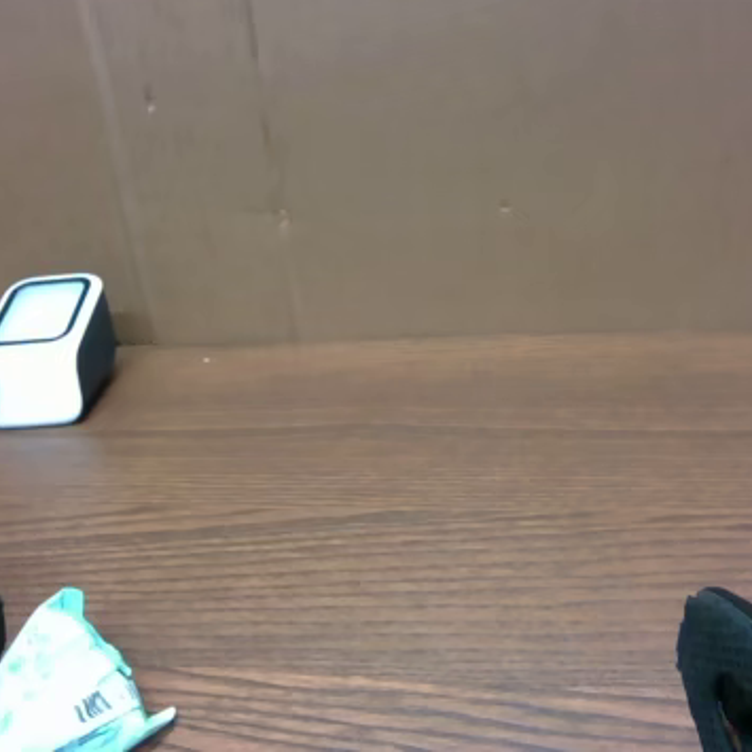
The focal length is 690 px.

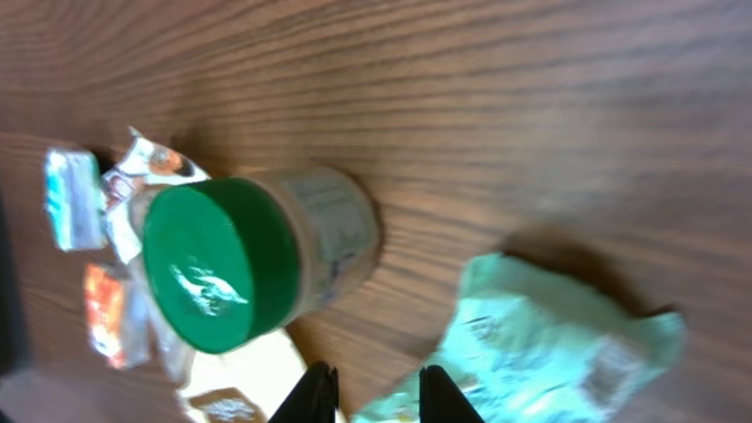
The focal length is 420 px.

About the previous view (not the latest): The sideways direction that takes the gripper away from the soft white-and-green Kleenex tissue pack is right.
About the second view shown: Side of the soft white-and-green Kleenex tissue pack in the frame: right.
